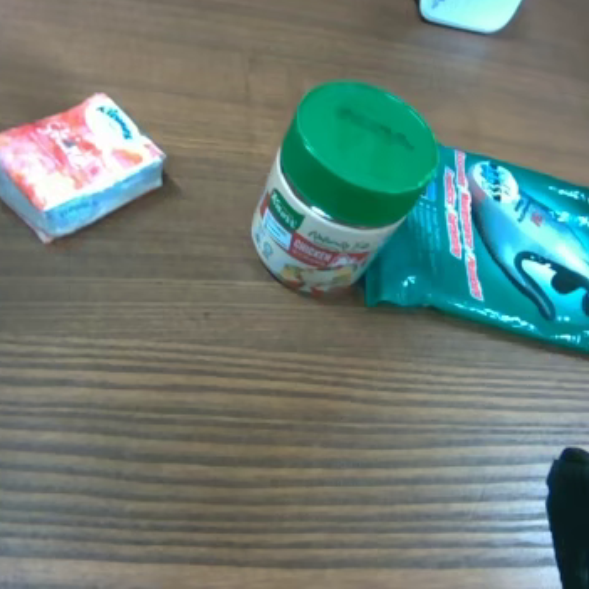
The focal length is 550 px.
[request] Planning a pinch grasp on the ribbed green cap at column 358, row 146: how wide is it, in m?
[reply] Looks like 0.062 m.
